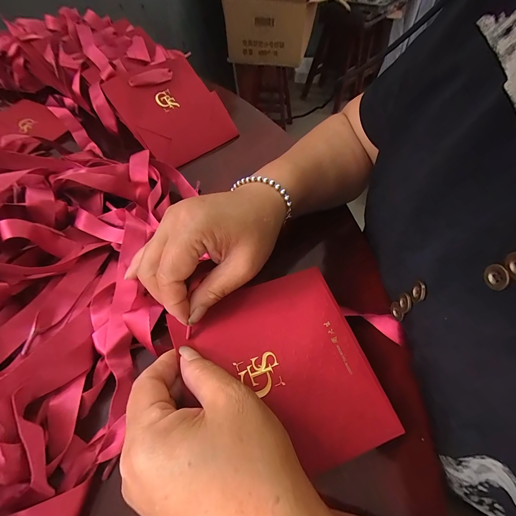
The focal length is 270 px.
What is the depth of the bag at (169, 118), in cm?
39.2
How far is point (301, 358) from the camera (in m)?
0.193
